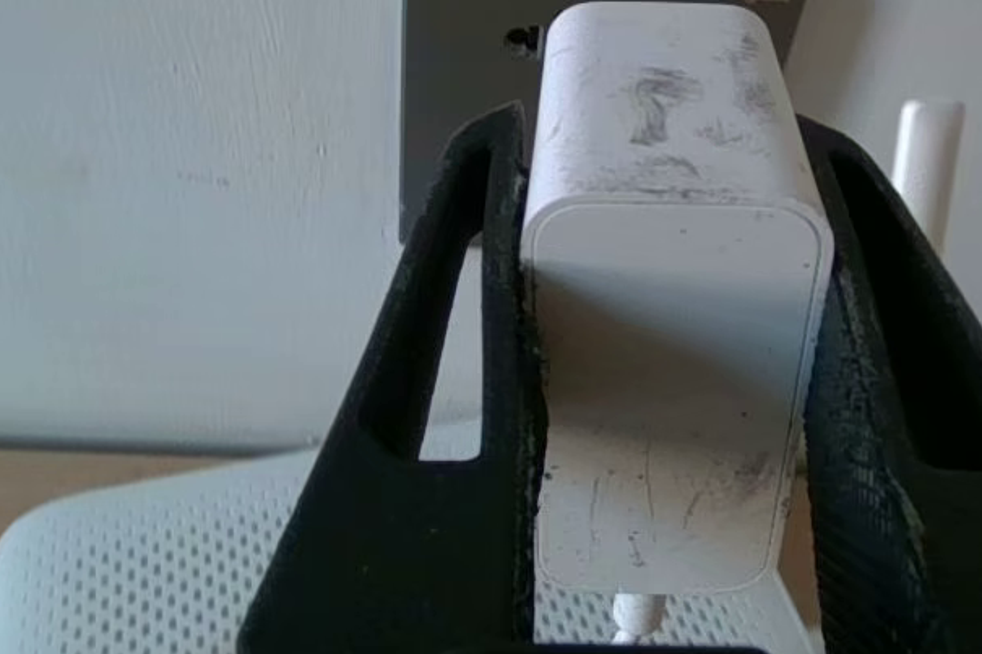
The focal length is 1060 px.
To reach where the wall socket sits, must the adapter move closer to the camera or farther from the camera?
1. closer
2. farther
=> 2
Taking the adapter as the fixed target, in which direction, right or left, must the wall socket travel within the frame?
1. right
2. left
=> 1
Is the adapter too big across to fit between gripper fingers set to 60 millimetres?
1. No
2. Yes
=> 1
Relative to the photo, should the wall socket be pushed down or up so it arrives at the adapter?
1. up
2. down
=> 2
